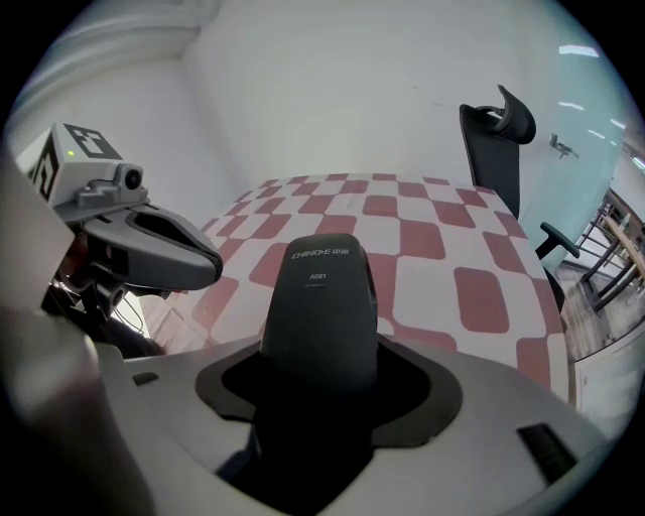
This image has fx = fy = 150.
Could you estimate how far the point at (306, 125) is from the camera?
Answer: Close to 740 mm.
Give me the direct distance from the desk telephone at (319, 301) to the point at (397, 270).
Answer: Straight line: 125 mm.
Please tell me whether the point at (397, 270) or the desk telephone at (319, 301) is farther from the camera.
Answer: I think the point at (397, 270).
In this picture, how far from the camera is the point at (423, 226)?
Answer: Somewhere near 218 mm.
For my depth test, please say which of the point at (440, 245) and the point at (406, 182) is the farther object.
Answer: The point at (406, 182) is the farther one.
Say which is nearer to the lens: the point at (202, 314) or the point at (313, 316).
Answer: The point at (313, 316), it seems.
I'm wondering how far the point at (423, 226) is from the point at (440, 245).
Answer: Roughly 46 mm in a straight line.
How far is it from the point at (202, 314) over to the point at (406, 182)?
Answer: I get 495 mm.
